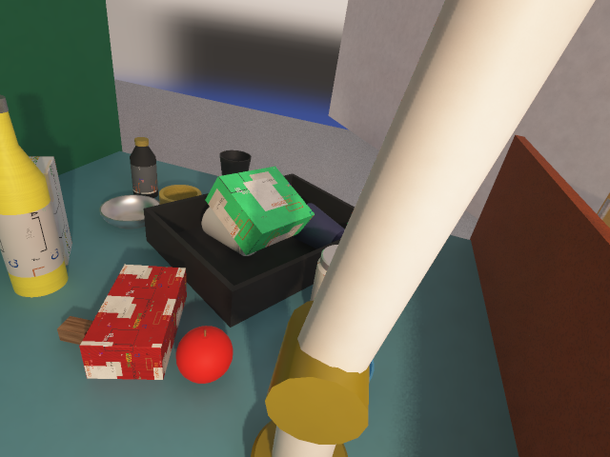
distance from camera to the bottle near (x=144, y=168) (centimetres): 87.0
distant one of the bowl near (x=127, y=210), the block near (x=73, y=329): bowl
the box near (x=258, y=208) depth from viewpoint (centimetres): 66.3
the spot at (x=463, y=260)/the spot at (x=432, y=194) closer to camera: spot at (x=432, y=194)
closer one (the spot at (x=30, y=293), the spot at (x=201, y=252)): spot at (x=30, y=293)
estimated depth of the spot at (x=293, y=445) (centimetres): 34.6
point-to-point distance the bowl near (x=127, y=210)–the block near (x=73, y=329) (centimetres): 37.6
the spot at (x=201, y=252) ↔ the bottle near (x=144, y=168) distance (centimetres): 27.8
